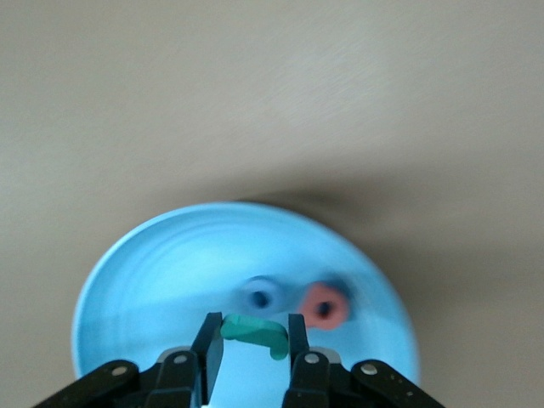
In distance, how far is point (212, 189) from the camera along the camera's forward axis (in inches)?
7.60

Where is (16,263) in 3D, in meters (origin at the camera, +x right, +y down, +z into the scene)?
(-0.171, 0.037, 0.216)

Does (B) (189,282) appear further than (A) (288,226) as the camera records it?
Yes

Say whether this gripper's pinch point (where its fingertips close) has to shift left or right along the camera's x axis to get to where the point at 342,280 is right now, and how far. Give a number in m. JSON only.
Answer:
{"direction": "right", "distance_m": 0.049}

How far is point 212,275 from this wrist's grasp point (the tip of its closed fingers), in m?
0.047

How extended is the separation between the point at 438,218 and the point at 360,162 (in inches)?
2.10

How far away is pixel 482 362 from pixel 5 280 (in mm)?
309

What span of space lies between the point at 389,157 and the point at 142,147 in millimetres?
141

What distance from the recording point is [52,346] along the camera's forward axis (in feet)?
0.741

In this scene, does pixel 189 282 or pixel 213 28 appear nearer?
pixel 213 28

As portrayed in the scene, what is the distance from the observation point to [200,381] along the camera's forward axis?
4.77 inches

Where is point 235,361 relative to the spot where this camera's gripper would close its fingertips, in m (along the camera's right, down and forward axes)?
(-0.014, 0.033, 0.039)

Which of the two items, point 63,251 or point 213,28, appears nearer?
point 213,28

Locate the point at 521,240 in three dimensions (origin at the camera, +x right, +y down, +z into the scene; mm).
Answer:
(136, 18, 179)

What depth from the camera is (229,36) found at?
0.176 metres

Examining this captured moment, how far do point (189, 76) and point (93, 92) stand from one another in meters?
0.059

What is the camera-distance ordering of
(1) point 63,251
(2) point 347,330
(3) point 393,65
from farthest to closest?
1. (1) point 63,251
2. (2) point 347,330
3. (3) point 393,65

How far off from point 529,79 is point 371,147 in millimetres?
83

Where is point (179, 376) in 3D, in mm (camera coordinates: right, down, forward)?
(-30, 54, 105)

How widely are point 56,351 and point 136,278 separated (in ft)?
0.310

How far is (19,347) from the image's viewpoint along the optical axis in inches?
9.01

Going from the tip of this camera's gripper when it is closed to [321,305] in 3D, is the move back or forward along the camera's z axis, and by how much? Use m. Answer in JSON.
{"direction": "forward", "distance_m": 0.027}

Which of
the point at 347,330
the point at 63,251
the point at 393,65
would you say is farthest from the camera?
the point at 63,251

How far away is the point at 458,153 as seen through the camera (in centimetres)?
17.5

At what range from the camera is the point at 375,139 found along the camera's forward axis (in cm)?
17.8

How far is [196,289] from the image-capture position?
0.198 metres

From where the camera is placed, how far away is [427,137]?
175 mm
